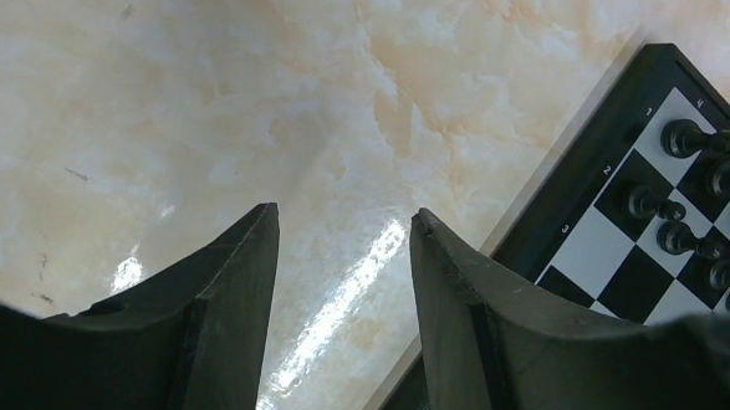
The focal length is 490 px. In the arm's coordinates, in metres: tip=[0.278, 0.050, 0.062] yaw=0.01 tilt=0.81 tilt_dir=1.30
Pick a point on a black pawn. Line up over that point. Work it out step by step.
Black pawn: pixel (684, 138)
Where the gripper would land: (309, 194)
Gap right in the image ≈ 0.160 m
Gap up in the image ≈ 0.020 m
Image right, in the arm's axes = (cos(yaw), sin(yaw)) = (cos(0.01), sin(0.01)) = (1.000, 0.010)
Image up, in the arm's axes = (-sin(yaw), cos(yaw)) = (-0.010, 1.000)
Move = gap right · image right + gap up · image up = 0.160 · (1.000, 0.010) + 0.020 · (-0.010, 1.000) = (0.160, 0.022) m
New position = tip + move = (0.278, 0.050) + (0.160, 0.022) = (0.438, 0.072) m
Distance to move = √(0.160² + 0.022²) = 0.162 m
Lined up before moving (within 0.02 m)? 0.162 ≥ 0.02, so no
